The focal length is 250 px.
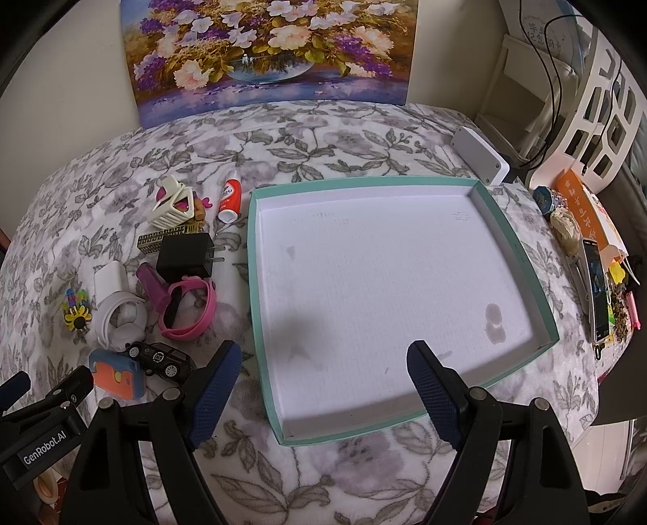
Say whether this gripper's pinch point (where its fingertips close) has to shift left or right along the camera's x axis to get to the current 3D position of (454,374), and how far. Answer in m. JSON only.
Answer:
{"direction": "right", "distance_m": 0.049}

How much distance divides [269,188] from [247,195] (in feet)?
0.168

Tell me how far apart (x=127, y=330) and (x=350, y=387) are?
0.211 m

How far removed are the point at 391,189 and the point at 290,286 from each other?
16.2 cm

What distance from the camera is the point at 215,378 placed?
0.080 m

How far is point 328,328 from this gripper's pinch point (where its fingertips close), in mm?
75

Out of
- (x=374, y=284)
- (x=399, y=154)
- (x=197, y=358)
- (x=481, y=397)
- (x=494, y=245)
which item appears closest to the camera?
(x=481, y=397)

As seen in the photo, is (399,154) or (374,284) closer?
(374,284)

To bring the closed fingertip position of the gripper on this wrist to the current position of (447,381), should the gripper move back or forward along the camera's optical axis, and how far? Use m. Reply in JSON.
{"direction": "back", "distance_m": 0.053}

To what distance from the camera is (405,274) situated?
0.229 metres

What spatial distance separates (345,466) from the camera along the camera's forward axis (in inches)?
5.97

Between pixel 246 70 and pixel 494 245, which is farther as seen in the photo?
pixel 246 70

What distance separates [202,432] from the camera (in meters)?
0.063

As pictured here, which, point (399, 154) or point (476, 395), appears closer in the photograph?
point (476, 395)

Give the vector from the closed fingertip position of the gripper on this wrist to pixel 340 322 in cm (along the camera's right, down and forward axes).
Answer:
(1.4, 0.1, 7.7)

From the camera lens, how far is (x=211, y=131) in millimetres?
345

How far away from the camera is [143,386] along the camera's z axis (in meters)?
0.163

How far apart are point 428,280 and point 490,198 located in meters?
0.158

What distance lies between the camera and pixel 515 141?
0.435 m

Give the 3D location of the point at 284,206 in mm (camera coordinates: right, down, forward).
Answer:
(-41, -77, 262)

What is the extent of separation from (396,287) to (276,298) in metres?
0.109

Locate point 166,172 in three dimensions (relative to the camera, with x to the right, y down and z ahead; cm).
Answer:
(-23.5, -15.9, 29.7)

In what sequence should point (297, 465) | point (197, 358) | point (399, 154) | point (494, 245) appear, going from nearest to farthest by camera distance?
point (297, 465), point (197, 358), point (494, 245), point (399, 154)

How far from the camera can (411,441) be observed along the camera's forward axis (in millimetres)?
161

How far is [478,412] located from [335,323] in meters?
0.152

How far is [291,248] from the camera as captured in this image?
0.238 metres

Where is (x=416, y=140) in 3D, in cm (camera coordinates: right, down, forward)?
(15.4, -22.4, 34.2)
